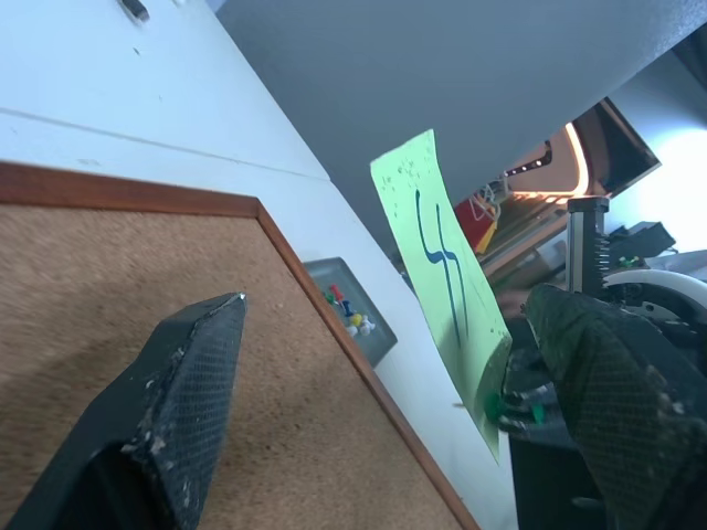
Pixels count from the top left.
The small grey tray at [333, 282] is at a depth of 15 inches.
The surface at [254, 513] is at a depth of 6 inches.
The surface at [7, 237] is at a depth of 6 inches.
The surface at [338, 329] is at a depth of 12 inches.
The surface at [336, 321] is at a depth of 12 inches.
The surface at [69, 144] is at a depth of 9 inches.
